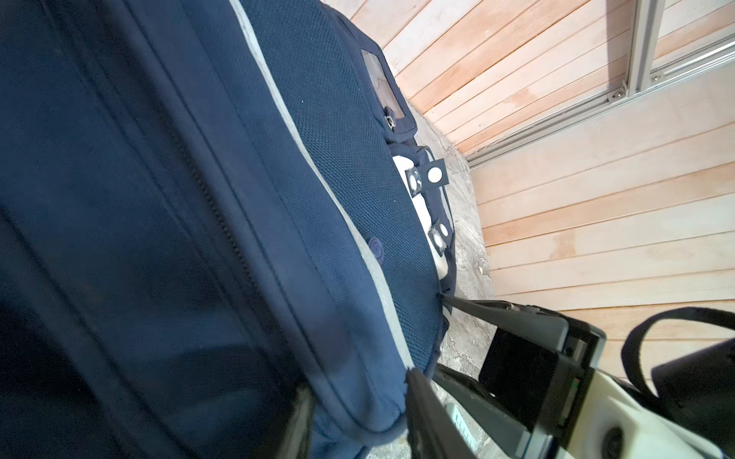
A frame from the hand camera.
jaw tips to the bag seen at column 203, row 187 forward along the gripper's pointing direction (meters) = 0.012
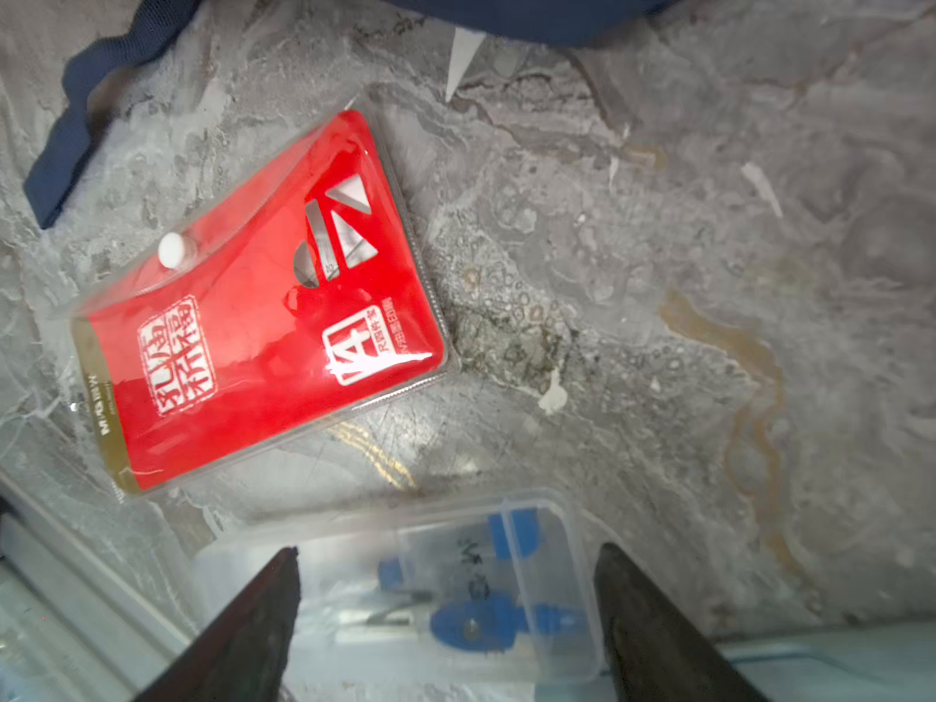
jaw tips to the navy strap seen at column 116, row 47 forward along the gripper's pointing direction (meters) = 0.132
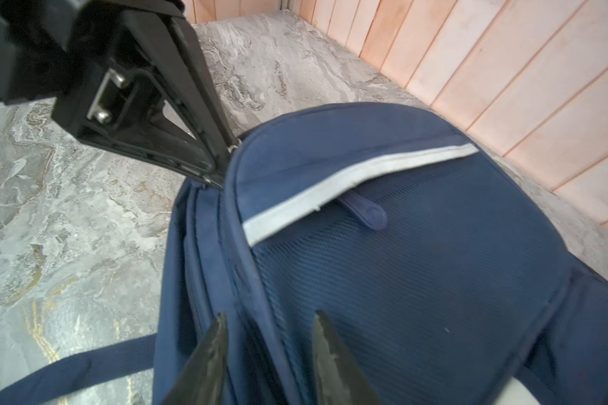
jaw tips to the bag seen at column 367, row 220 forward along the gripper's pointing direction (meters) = 0.048
